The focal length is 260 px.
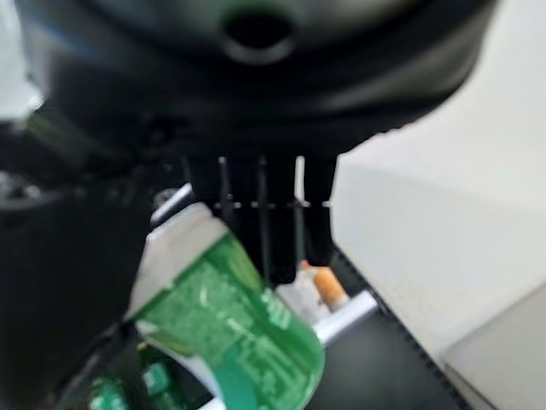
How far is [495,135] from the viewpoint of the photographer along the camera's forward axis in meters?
0.687

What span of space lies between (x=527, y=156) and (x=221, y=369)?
0.898 metres

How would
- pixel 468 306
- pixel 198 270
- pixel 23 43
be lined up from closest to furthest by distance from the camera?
pixel 23 43 → pixel 198 270 → pixel 468 306

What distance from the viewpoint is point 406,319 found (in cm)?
67.2

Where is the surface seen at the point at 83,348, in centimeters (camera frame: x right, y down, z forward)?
(-4.5, 3.2, 6.1)

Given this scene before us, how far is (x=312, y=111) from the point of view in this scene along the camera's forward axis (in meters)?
0.061

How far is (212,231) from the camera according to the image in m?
0.085

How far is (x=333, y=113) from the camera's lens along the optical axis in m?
0.062

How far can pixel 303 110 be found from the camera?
60 mm

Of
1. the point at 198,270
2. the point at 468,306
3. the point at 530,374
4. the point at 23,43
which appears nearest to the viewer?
the point at 23,43

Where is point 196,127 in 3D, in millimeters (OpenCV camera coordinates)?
(-19, -22, 65)

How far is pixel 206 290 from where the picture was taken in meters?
0.080

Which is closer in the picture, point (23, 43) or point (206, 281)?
point (23, 43)

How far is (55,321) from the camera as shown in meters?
0.055

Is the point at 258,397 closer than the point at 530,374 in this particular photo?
Yes

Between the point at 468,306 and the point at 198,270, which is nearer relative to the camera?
the point at 198,270

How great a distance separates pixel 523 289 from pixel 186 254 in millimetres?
830

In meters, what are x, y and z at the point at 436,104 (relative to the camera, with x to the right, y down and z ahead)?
(0.040, -0.027, 0.063)

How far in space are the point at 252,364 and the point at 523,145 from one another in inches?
35.35

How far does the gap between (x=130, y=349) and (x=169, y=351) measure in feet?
0.038

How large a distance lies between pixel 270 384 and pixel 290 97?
0.286 feet

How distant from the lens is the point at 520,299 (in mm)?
604
